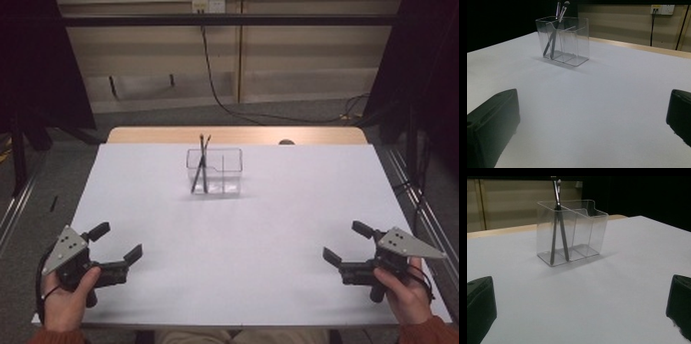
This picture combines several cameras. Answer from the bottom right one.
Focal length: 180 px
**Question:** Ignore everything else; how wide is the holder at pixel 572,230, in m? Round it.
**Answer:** About 0.13 m.

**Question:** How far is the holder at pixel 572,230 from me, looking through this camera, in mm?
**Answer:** About 315 mm.

